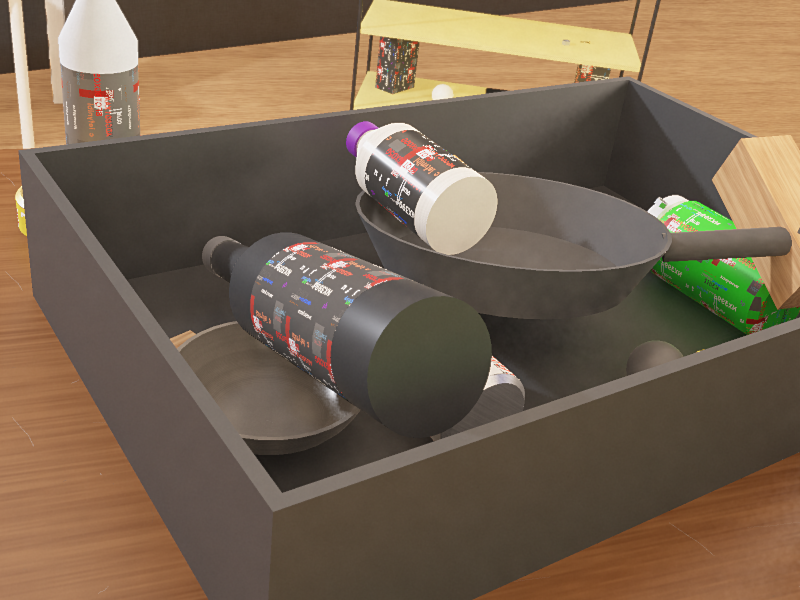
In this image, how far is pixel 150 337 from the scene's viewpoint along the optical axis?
1.672ft

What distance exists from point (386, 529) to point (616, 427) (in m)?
0.15

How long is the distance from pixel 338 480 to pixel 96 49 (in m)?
0.54

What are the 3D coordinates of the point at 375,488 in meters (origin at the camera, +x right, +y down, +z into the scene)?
(-0.011, 0.085, 0.441)

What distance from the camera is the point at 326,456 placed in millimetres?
622

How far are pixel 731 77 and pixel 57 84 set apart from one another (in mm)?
2543

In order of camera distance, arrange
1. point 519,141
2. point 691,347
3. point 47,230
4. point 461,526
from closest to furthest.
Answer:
point 461,526 < point 47,230 < point 691,347 < point 519,141

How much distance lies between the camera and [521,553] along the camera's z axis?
0.54 metres

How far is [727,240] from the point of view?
72.2 centimetres

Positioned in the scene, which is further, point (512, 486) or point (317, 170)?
point (317, 170)

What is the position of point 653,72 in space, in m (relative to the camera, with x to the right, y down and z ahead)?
(0.991, -0.889, 3.811)

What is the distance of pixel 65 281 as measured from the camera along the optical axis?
647mm

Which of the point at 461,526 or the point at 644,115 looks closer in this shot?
the point at 461,526

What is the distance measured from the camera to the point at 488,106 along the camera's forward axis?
2.940ft

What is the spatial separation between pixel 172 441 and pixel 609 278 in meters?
0.31

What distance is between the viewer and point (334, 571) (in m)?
0.46

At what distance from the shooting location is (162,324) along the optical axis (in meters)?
0.73

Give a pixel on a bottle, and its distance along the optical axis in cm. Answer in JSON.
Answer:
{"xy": [423, 185], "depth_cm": 68.8}
